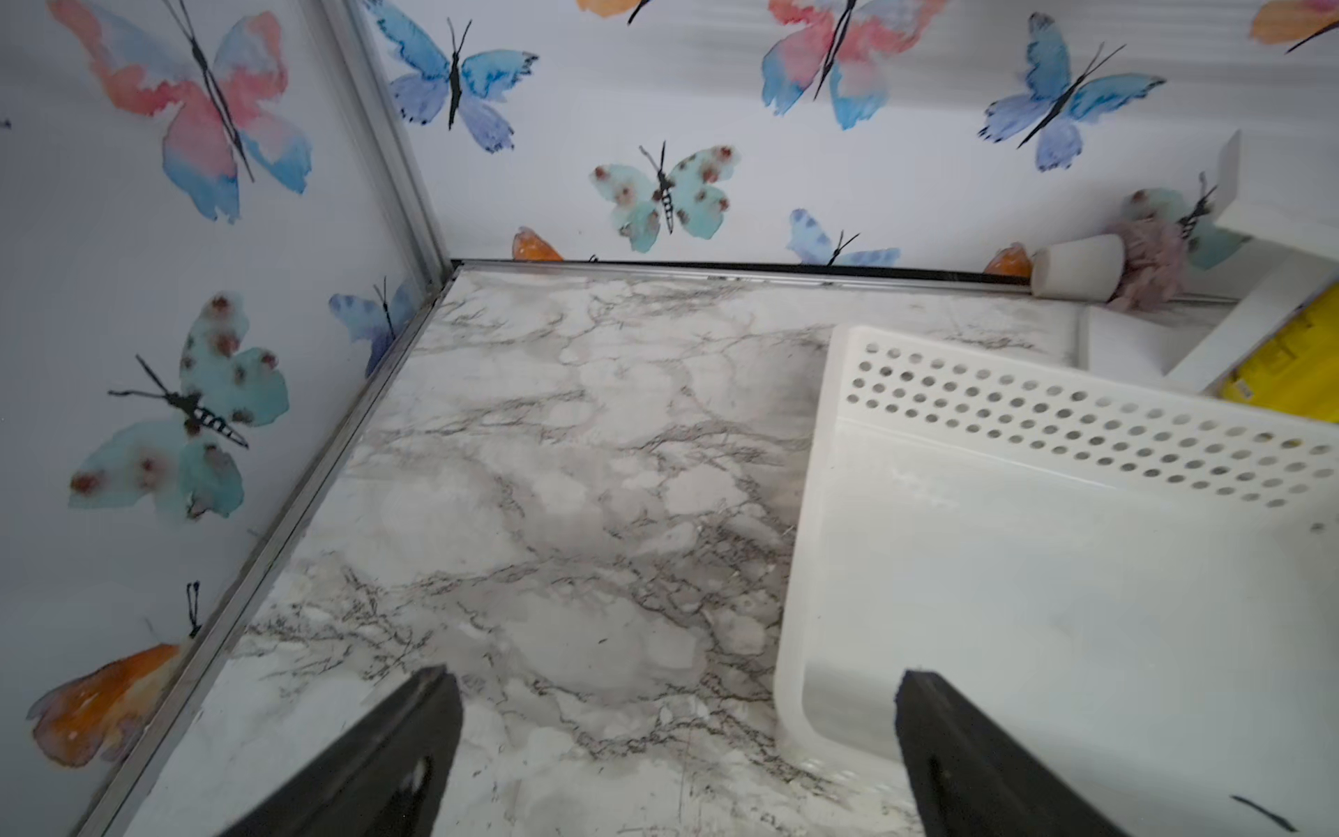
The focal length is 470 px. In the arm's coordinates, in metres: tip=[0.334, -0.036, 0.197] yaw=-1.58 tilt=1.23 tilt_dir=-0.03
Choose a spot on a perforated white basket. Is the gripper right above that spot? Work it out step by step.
Perforated white basket: at (1071, 538)
Going straight down, the gripper lands at: (664, 814)
Error right in the picture: about 0.262 m
Error up in the picture: about 0.130 m
Picture right, in the arm's axes = (cos(yaw), sin(yaw)) = (cos(-1.58), sin(-1.58)) = (-0.009, -1.000)
Picture up, in the arm's axes = (-sin(yaw), cos(yaw)) = (1.000, -0.009)
Move = error right * picture right + error up * picture up = 0.262 * (-0.009, -1.000) + 0.130 * (1.000, -0.009) = (0.128, -0.263) m
New position = tip + move = (0.334, -0.036) + (0.128, -0.263) = (0.462, -0.299) m
Distance to move = sqrt(0.128^2 + (-0.263)^2) = 0.292 m
Lined up (within 0.02 m)? 0.292 >= 0.02, so no
